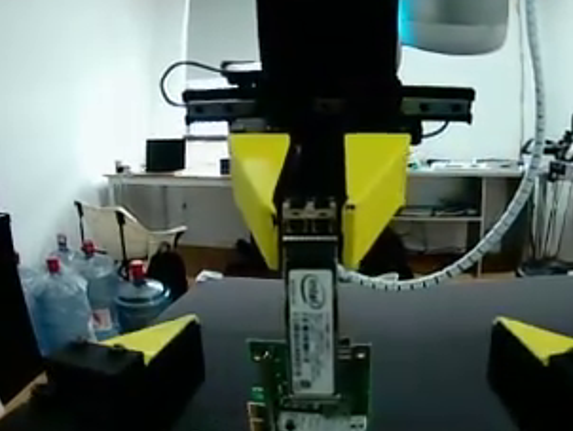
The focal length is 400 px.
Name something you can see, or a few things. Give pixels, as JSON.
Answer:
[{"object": "optical module", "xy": [314, 331]}]

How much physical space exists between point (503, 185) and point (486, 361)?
2444 mm

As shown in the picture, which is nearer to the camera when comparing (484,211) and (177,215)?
(484,211)

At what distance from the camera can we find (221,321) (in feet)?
1.753

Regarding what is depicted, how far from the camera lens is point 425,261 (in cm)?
276.3

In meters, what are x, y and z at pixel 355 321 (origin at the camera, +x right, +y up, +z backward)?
(0.090, -0.144, -0.518)

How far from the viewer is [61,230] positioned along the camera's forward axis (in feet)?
7.214

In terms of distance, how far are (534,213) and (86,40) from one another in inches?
126.52

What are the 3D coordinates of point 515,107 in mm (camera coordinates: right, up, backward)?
(1684, 787, -2529)

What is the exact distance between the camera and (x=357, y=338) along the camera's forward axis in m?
0.477

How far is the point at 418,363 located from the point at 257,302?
0.880ft

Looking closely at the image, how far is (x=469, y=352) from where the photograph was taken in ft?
1.357

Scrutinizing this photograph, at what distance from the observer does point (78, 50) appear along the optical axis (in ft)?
7.210

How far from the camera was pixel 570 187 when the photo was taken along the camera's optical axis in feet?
6.188

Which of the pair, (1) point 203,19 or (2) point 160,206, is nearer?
(1) point 203,19

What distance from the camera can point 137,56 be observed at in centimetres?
285.8

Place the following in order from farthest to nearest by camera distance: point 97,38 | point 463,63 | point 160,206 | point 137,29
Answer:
point 160,206
point 137,29
point 463,63
point 97,38

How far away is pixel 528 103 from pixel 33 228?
342.3 centimetres
